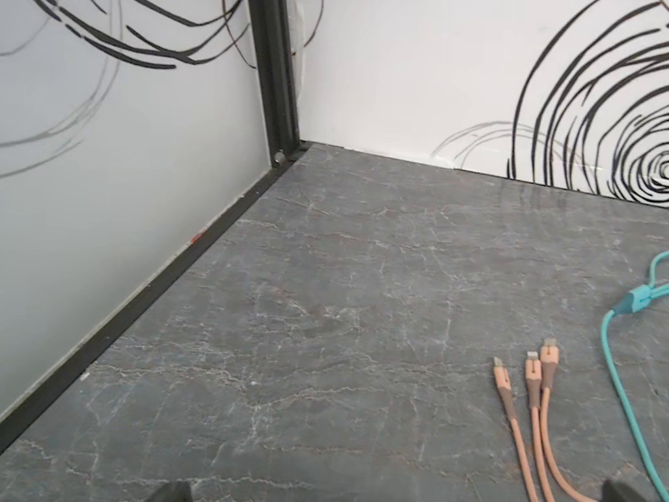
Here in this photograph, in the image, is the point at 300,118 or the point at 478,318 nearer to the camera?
the point at 478,318

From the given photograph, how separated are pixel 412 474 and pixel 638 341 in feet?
0.594

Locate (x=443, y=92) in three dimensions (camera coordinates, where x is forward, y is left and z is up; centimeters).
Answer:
(47.5, -12.4, 16.5)

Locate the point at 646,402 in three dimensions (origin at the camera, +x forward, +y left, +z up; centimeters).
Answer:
(23.7, -18.7, -8.5)

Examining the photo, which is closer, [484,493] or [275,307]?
[484,493]

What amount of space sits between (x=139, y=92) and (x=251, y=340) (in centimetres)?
21.2

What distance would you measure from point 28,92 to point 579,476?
1.249 ft

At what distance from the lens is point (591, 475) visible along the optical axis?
0.209m

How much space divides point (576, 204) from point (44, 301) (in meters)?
0.446

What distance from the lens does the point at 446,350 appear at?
0.904ft

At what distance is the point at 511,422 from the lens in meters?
0.232

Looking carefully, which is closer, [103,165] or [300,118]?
[103,165]

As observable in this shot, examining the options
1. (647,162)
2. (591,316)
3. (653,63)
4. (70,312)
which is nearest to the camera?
(591,316)

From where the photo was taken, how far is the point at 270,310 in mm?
314

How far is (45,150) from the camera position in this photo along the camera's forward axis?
1.031 feet

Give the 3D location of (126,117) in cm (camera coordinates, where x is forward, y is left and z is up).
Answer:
(36.5, 15.7, 9.7)

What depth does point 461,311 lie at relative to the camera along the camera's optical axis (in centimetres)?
30.1

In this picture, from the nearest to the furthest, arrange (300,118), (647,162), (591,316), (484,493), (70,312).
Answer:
(484,493)
(591,316)
(70,312)
(647,162)
(300,118)

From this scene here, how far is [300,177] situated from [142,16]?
17.6 cm

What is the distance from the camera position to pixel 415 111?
497mm

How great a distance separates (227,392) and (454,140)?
1.188ft

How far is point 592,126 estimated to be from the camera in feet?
1.399

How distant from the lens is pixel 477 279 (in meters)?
0.325
